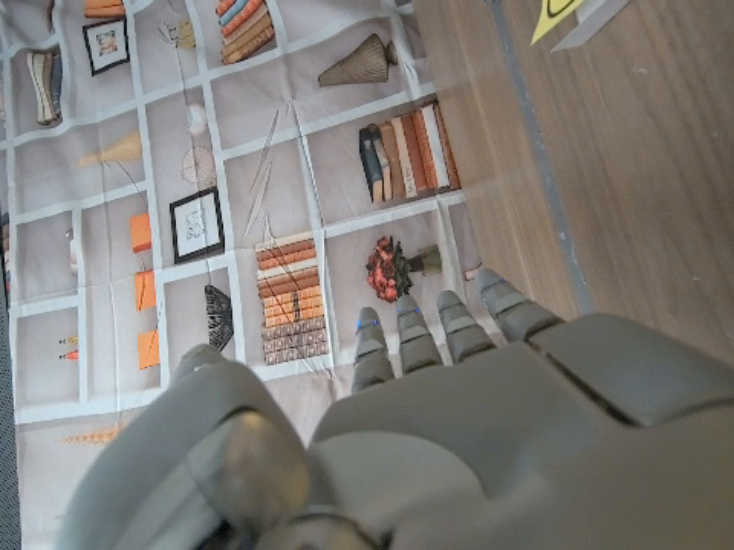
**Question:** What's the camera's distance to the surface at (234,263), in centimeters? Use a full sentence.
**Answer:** The range from the camera to the surface at (234,263) is 56.3 cm.

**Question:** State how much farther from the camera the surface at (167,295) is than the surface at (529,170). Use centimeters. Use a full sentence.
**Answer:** In this image, the surface at (167,295) is behind the surface at (529,170) by roughly 30.1 cm.

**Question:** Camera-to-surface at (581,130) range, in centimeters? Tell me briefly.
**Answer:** The depth of the surface at (581,130) is 19.5 cm.

